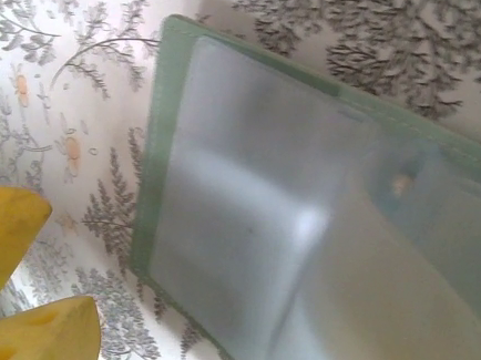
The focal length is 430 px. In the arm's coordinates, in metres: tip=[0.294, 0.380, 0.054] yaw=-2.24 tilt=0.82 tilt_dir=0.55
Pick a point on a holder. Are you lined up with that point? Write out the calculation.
Holder: at (372, 327)
Going straight down, the gripper lands at: (306, 266)
Error right in the picture ≈ 0.027 m
Error up in the picture ≈ 0.003 m
Picture right, in the arm's axes = (cos(yaw), sin(yaw)) = (cos(-2.24), sin(-2.24)) = (-0.620, -0.784)
Picture up, in the arm's axes = (-sin(yaw), cos(yaw)) = (0.784, -0.620)
Move = error right × picture right + error up × picture up = 0.027 × (-0.620, -0.784) + 0.003 × (0.784, -0.620) = (-0.014, -0.023) m
New position = tip + move = (0.294, 0.380) + (-0.014, -0.023) = (0.280, 0.357) m
Distance to move = √((-0.014)² + (-0.023)²) = 0.027 m
Lined up (within 0.02 m)? 0.027 ≥ 0.02, so no
